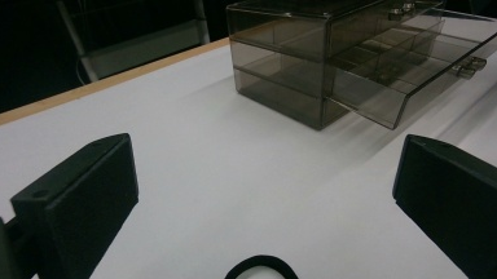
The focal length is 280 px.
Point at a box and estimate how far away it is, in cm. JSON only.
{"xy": [294, 65], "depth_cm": 26.4}
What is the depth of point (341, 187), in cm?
22.0
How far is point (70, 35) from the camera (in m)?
1.56
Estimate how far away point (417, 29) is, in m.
0.32
